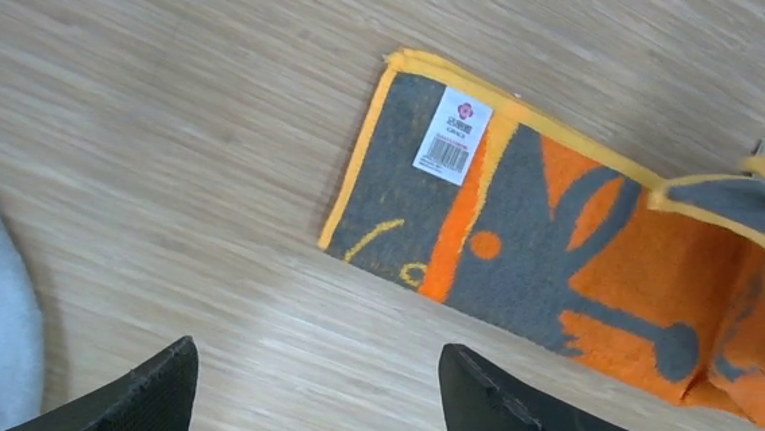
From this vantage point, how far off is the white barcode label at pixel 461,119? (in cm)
30.0 centimetres.

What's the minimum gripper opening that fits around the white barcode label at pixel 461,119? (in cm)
3.0 centimetres.

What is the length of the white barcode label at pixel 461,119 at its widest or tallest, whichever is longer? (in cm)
4.7 centimetres.

